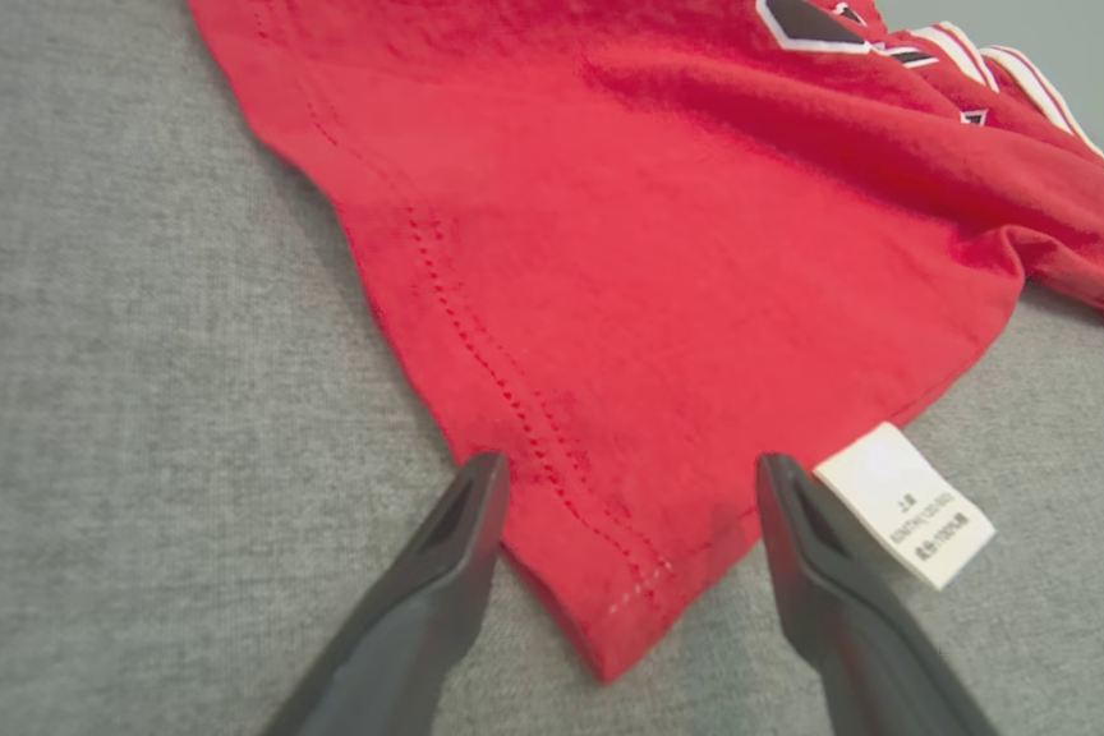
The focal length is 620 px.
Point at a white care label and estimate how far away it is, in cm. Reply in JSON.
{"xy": [921, 519], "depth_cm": 12.0}
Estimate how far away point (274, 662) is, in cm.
7.8
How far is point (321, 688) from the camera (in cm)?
6.4
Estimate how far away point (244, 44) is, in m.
0.124
